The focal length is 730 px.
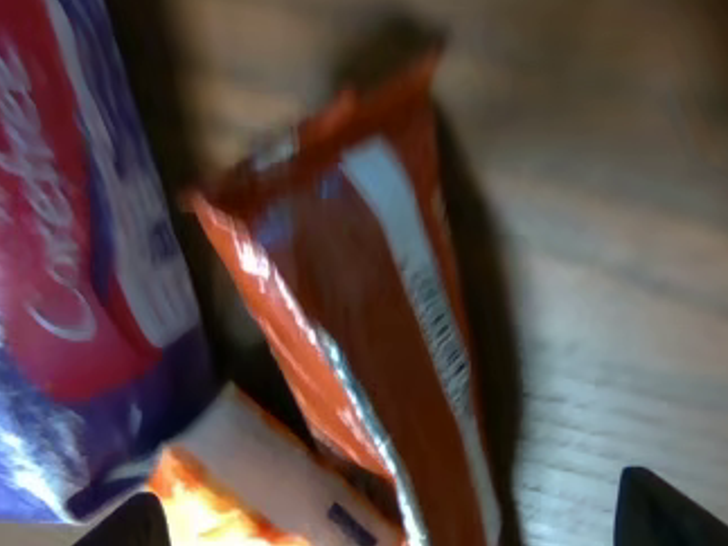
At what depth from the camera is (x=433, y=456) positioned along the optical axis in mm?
126

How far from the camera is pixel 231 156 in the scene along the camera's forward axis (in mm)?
156

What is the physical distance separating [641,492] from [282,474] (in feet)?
0.275

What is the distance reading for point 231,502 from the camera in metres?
0.144

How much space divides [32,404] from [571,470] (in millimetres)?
107

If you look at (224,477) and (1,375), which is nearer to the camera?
(1,375)

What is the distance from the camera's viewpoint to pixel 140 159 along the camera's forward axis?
0.495ft

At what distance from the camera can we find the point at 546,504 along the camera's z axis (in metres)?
0.158

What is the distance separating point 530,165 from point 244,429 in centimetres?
8.0

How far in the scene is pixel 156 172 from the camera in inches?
6.23

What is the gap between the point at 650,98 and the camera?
12.6 cm

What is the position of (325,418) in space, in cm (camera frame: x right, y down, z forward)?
(-0.7, 2.7, 13.6)

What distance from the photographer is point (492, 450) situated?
0.520 ft

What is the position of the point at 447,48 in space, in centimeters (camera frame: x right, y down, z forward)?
(1.5, -4.1, 13.5)

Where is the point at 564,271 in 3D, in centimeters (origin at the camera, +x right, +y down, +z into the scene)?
(3.9, 0.0, 14.1)

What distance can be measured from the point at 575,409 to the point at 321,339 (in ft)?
0.207

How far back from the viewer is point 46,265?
0.128 m

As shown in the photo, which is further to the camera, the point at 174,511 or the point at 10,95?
the point at 174,511

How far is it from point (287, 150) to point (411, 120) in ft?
0.084

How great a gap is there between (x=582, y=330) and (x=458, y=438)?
3.4 centimetres
